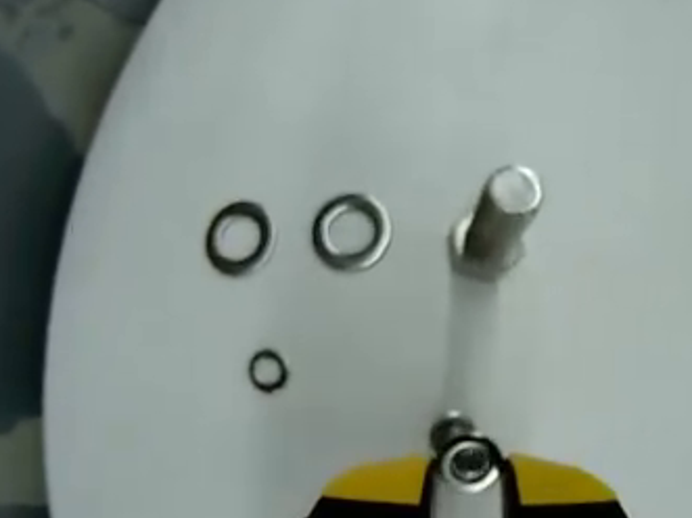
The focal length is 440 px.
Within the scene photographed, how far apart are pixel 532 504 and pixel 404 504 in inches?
1.04

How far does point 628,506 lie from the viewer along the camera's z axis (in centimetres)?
14.7

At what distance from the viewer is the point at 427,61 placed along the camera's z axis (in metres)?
0.220

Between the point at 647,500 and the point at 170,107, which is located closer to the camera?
the point at 647,500

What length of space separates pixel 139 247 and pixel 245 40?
13.5 cm

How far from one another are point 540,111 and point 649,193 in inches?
2.78

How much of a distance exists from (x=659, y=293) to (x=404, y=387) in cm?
12.8

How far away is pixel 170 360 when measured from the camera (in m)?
0.200

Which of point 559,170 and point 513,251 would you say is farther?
point 559,170

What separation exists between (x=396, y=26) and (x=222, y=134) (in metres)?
0.114

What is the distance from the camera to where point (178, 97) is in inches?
9.47

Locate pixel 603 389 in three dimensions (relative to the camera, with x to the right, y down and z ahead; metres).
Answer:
(0.110, 0.058, 0.164)

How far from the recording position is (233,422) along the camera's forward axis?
187mm

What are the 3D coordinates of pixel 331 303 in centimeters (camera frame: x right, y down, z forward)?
(-0.7, 1.9, 19.4)

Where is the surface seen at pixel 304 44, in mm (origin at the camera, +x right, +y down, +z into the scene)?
(-29, -122, 236)

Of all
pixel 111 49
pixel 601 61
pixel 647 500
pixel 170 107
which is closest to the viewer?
pixel 647 500

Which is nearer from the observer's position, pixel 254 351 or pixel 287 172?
pixel 254 351

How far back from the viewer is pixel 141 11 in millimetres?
288

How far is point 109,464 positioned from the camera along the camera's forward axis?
0.192 meters

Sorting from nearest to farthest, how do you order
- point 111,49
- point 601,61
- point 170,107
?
point 601,61
point 170,107
point 111,49

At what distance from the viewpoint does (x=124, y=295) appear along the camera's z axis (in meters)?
0.213

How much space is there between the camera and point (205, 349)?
19.8 cm

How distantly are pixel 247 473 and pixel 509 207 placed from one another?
0.513ft
